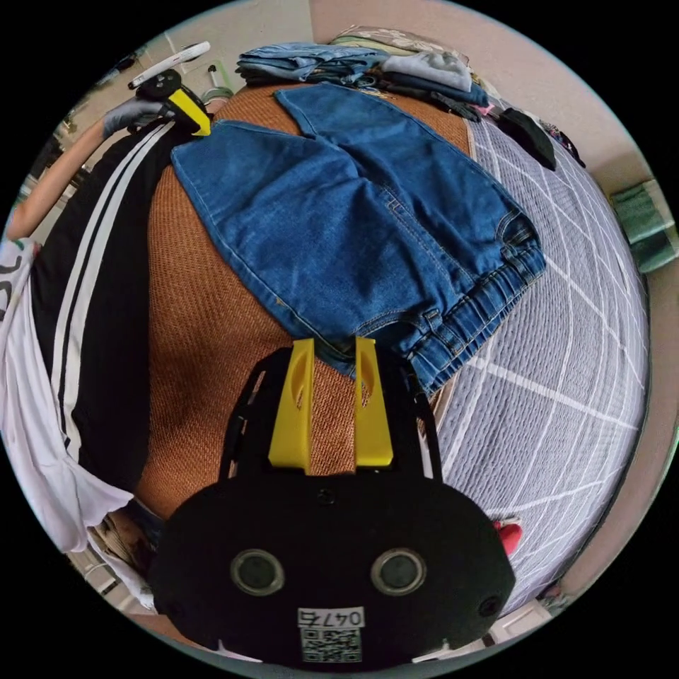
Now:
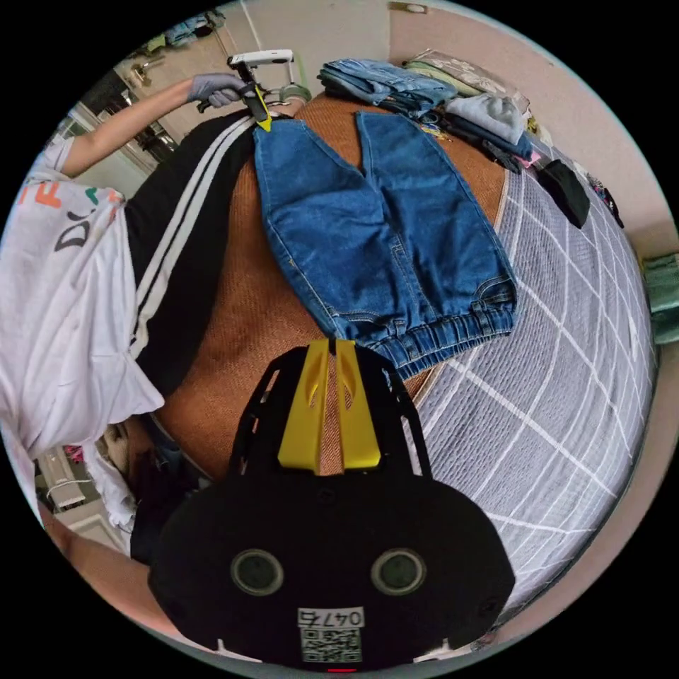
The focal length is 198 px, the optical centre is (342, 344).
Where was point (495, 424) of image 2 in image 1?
[528, 416]
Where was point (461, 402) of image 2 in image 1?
[488, 406]
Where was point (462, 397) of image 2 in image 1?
[488, 398]
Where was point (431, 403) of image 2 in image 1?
[453, 419]
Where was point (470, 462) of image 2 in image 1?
[508, 466]
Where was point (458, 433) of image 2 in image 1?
[490, 441]
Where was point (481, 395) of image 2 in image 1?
[509, 388]
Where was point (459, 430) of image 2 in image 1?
[490, 438]
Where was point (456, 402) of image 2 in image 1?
[482, 408]
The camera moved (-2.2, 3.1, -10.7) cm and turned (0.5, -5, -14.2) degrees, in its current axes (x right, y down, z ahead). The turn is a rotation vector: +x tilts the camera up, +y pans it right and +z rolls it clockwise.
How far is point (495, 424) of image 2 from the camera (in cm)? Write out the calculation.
Same point in image 1: (528, 416)
Lens distortion: too large to triangulate
Estimated depth ≈ 30.0 cm
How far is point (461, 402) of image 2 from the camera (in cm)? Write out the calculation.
Same point in image 1: (488, 406)
Lens distortion: too large to triangulate
Estimated depth ≈ 31.2 cm
